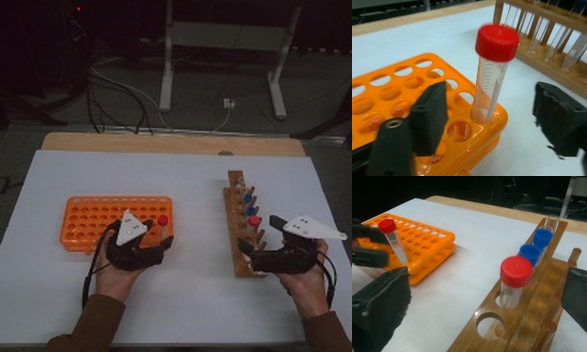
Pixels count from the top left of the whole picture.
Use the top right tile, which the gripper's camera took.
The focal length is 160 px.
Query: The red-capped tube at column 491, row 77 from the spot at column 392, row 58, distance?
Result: Just about 21.7 cm.
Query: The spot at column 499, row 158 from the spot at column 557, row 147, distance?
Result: Just about 8.9 cm.
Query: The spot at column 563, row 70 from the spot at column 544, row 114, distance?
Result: Just about 18.4 cm.
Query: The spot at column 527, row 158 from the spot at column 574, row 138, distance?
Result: Just about 9.7 cm.
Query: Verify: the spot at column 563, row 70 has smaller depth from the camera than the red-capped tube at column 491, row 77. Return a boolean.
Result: False
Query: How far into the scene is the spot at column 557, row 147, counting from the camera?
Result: It's 7.3 cm away.
